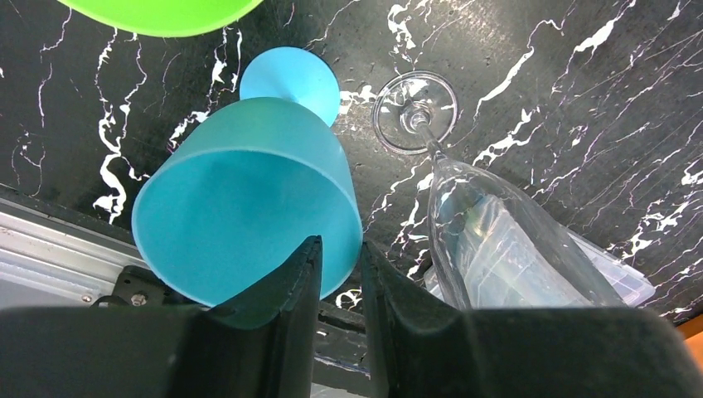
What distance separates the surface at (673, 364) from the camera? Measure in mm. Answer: 30 mm
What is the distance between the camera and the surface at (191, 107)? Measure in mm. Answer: 272 mm
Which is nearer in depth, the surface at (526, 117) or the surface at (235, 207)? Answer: The surface at (235, 207)
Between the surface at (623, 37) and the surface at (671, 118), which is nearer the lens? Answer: The surface at (623, 37)
